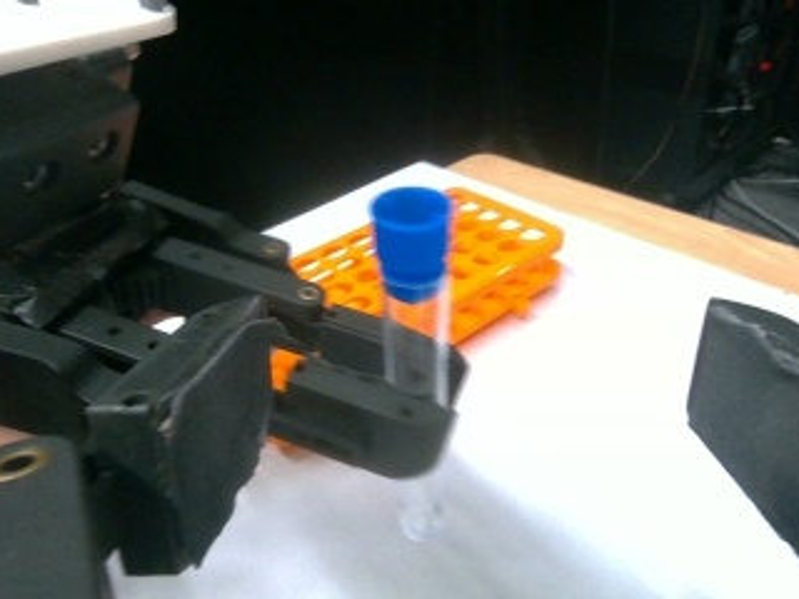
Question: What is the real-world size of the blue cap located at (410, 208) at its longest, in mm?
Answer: 22 mm

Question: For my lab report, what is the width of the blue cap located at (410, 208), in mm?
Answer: 14 mm

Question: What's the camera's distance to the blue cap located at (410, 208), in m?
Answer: 0.107 m

